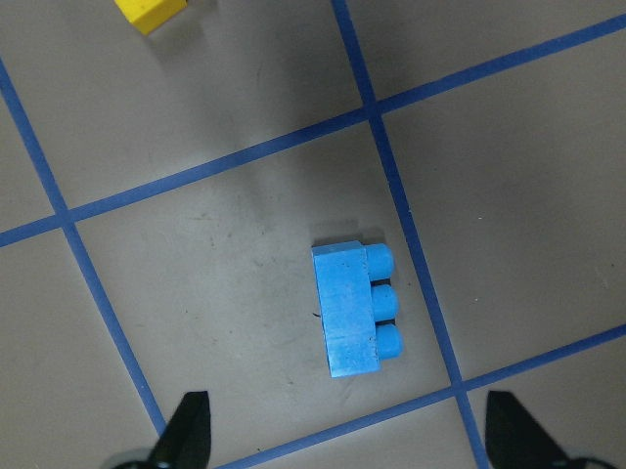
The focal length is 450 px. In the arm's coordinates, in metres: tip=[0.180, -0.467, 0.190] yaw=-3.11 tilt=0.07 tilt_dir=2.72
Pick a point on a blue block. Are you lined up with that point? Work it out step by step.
Blue block: pixel (353, 305)
Spot straight below the gripper: (320, 285)
Gap right in the picture ≈ 0.024 m
Gap up in the picture ≈ -0.016 m
Picture right, in the arm's axes = (cos(yaw), sin(yaw)) = (cos(-3.11), sin(-3.11)) = (-1.000, -0.032)
Picture up, in the arm's axes = (-sin(yaw), cos(yaw)) = (0.032, -1.000)
Move = gap right * picture right + gap up * picture up = 0.024 * (-1.000, -0.032) + (-0.016) * (0.032, -1.000) = (-0.025, 0.015) m
Target = tip + move = (0.180, -0.467) + (-0.025, 0.015) = (0.155, -0.452) m
Length of the move = sqrt((-0.025)^2 + 0.015^2) = 0.029 m
Lined up (within 0.02 m)? 0.029 >= 0.02, so no
